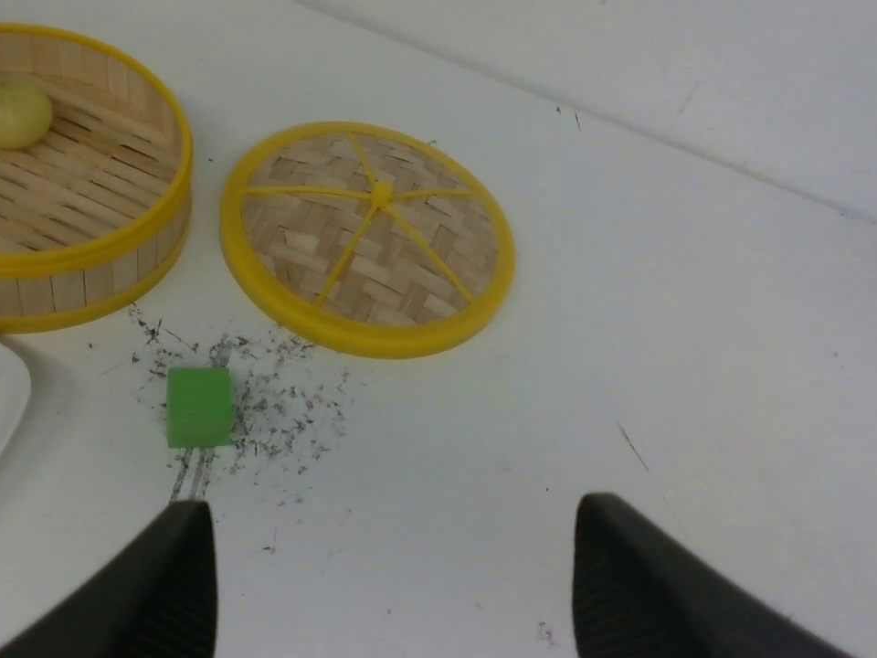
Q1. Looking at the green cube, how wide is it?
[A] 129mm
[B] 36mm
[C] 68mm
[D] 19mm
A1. [B] 36mm

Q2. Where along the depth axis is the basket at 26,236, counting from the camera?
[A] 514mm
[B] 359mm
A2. [A] 514mm

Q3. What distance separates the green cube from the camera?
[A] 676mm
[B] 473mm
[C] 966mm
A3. [B] 473mm

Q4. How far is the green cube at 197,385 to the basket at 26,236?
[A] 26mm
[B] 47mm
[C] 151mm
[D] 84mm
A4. [C] 151mm

